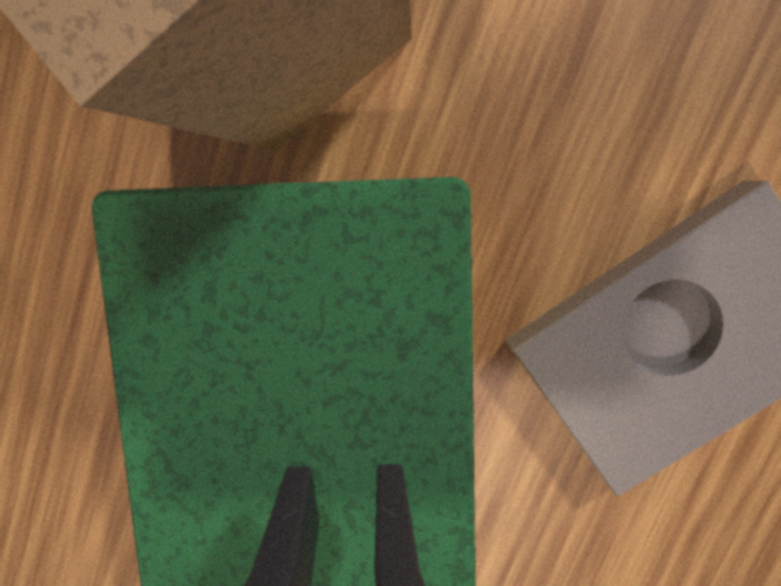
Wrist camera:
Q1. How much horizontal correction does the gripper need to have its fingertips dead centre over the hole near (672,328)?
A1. Approximately 7.2 cm

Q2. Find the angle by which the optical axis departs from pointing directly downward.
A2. Approximately 11 degrees

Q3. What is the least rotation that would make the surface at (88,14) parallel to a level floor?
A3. Approximately 0 degrees

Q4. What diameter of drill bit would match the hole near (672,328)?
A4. Approximately 2.3 cm

